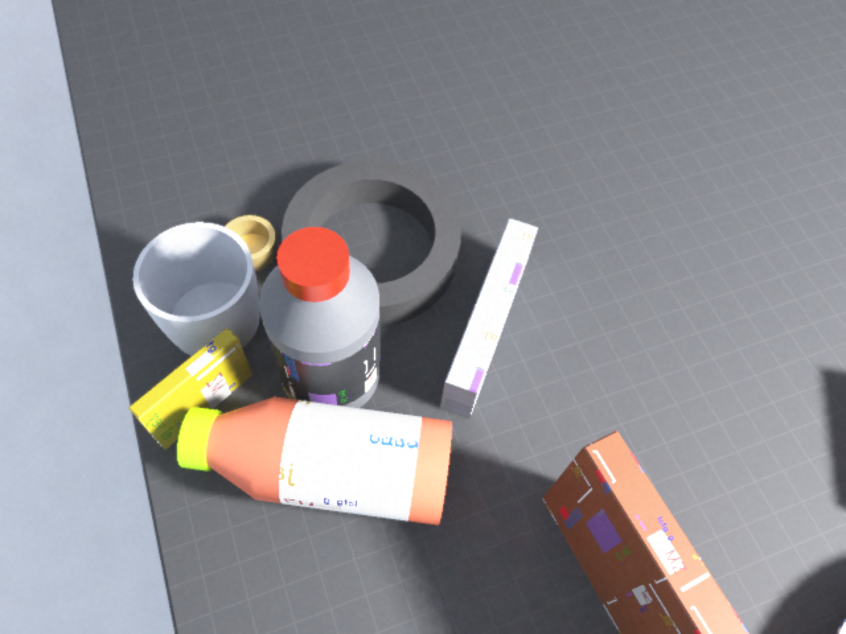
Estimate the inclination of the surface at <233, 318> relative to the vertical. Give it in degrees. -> About 2 degrees
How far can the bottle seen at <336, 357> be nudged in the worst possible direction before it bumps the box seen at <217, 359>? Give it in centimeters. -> About 1.6 cm
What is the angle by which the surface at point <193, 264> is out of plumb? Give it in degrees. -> About 5 degrees
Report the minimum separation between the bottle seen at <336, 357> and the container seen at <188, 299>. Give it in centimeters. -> About 1.8 cm
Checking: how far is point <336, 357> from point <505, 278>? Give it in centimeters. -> About 11.7 cm
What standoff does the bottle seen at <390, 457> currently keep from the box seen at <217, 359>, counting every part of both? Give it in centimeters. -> About 0.6 cm
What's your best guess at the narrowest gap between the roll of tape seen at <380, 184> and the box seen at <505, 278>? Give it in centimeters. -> About 2.1 cm
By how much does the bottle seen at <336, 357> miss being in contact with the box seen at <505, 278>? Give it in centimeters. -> About 3.7 cm
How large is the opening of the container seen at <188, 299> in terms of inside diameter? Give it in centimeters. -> About 5.5 cm
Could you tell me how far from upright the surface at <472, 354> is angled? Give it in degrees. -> About 90 degrees
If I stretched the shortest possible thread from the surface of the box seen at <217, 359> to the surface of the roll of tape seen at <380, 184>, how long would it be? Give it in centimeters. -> About 5.4 cm
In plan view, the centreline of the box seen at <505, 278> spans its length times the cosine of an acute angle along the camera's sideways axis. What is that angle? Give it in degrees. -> About 70 degrees
